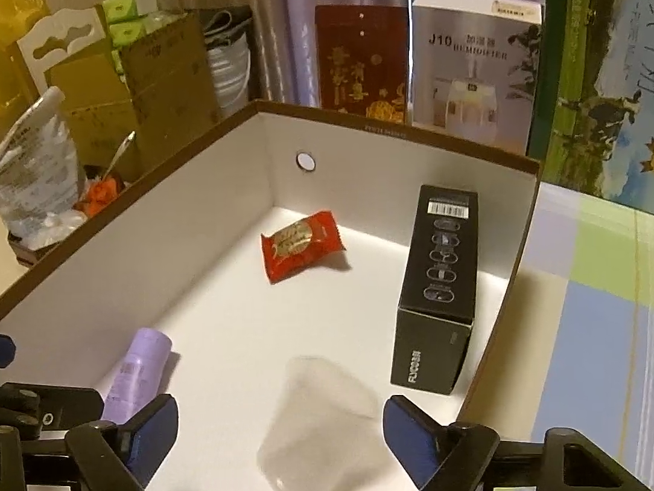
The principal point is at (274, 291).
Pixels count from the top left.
<question>The camera defines the axes x right, y up, z forward. What's the position of the red snack packet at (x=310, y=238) relative to it in cm?</question>
<answer>(2.4, 4.6, 36.5)</answer>
